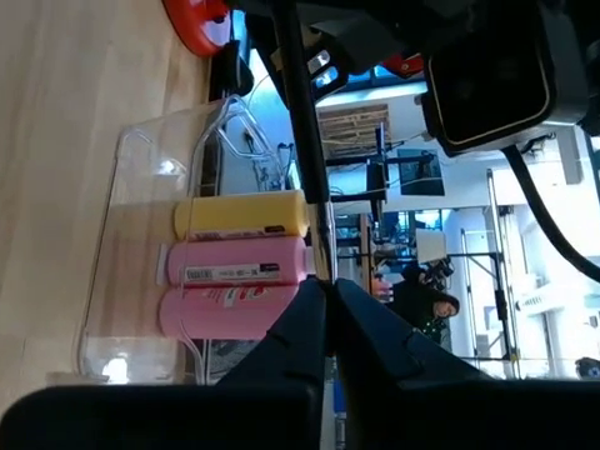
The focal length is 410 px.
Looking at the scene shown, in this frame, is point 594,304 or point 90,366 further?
point 594,304

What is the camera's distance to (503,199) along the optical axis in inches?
168.98

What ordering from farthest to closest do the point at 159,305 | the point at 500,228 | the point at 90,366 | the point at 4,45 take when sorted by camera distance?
the point at 500,228, the point at 159,305, the point at 90,366, the point at 4,45

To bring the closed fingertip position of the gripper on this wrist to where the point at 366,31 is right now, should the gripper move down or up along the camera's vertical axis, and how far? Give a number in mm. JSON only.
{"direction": "up", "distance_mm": 87}

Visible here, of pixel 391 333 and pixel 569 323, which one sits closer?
pixel 391 333

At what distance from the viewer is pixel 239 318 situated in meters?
0.367

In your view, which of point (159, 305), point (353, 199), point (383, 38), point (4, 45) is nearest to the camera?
point (383, 38)

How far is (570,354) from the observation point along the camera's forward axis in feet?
12.718

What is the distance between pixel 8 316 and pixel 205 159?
312 mm

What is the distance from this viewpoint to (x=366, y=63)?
16.1 cm

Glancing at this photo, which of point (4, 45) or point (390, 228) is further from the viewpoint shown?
point (390, 228)

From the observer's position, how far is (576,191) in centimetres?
370.8

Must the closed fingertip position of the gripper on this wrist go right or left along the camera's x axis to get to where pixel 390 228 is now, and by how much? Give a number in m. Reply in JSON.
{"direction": "right", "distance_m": 0.814}

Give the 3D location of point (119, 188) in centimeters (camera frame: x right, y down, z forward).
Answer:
(-15.7, -3.2, 34.8)

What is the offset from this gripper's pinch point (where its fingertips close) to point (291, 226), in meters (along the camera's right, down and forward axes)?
(-0.017, -0.017, 0.286)

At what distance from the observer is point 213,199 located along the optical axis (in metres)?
0.426

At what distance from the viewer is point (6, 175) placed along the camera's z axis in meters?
0.246

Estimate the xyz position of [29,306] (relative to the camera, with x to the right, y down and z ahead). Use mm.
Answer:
(-174, 53, 256)

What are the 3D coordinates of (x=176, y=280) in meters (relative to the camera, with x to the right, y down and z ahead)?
(-0.124, 0.056, 0.405)

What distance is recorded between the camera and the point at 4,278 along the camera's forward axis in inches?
9.49

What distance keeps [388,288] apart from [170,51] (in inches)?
117.18

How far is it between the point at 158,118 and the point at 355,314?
1.261 feet

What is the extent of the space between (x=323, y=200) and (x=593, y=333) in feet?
15.394

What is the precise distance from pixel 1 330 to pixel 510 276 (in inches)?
184.09

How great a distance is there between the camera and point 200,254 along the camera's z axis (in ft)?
1.321

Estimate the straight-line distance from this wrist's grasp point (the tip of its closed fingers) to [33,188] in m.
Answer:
0.246

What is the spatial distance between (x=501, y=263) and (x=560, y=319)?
2.888 feet
